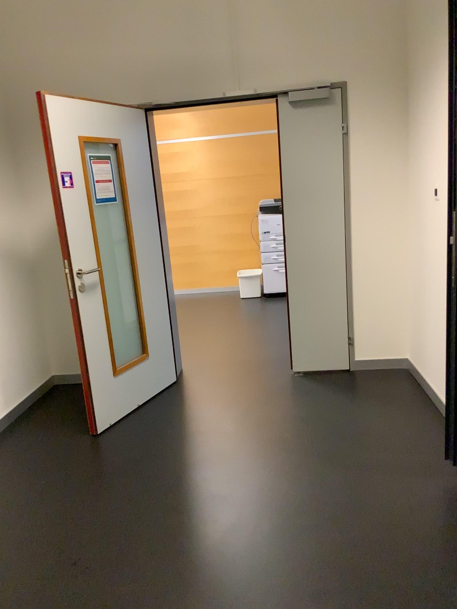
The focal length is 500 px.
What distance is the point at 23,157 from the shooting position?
11.8ft

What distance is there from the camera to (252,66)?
3.42 metres

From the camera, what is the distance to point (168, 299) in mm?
3898

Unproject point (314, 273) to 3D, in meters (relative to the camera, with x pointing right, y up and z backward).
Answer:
(0.63, 0.18, -3.68)

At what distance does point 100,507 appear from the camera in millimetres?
2361

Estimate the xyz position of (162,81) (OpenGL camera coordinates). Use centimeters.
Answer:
(-46, 151, -350)

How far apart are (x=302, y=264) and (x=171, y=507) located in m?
1.99

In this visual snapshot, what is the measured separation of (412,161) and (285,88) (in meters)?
0.98

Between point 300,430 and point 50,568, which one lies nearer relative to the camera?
point 50,568

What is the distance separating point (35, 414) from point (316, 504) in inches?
84.0

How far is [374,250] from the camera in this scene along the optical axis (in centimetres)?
362

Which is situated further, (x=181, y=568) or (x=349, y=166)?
(x=349, y=166)

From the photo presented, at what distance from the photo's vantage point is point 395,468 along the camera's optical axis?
7.94 feet

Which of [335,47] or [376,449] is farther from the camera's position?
[335,47]

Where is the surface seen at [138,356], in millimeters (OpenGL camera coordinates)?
(-625, -413, -3521)

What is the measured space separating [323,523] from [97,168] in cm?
232

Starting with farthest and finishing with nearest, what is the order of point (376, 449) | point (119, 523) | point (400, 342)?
point (400, 342) > point (376, 449) > point (119, 523)

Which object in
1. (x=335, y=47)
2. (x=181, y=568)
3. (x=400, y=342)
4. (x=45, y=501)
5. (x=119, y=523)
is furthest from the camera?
(x=400, y=342)

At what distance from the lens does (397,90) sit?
11.1 feet

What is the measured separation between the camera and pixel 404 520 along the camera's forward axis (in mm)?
2049

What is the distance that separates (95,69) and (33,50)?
0.45m

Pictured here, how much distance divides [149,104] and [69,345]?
1956 millimetres

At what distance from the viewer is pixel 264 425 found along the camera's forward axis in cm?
303
